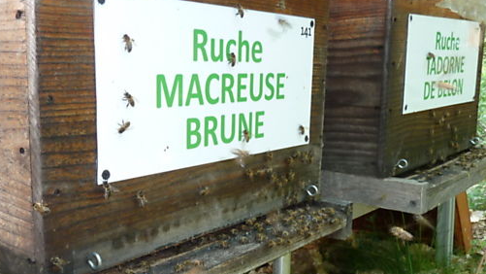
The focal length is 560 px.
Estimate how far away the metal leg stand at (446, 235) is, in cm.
123.8
